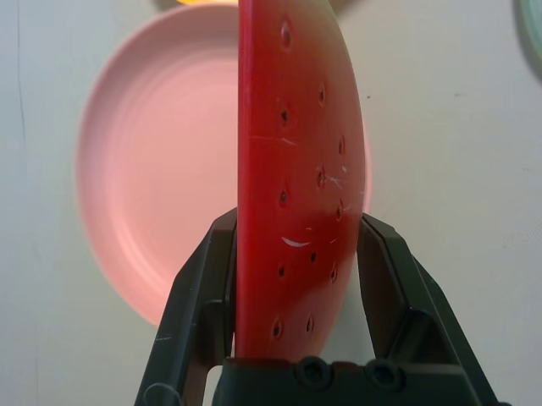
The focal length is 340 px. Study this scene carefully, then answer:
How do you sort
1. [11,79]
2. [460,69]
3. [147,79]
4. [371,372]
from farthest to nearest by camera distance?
1. [11,79]
2. [147,79]
3. [460,69]
4. [371,372]

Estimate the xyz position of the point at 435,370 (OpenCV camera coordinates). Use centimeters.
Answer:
(3.0, 3.1, 6.1)

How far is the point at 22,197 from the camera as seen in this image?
0.32m

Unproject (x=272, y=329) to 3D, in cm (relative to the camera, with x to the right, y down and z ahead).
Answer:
(0.0, 3.1, 8.3)

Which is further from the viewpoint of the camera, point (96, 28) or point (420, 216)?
point (96, 28)

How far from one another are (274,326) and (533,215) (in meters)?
0.13

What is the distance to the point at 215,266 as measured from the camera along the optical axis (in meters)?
0.09

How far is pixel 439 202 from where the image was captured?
158 mm

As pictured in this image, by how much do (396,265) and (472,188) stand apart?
0.284ft

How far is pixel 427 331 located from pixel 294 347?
0.04m

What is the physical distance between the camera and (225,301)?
0.258 ft

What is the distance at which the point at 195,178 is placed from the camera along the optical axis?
214 millimetres

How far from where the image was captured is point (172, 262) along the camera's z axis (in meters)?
0.23

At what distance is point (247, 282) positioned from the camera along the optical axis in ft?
0.25

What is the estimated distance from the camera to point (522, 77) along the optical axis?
141 millimetres

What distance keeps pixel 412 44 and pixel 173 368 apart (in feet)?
0.56

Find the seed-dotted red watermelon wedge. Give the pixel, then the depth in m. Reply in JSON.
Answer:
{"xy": [296, 181], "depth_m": 0.081}

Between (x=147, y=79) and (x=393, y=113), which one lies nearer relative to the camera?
(x=393, y=113)
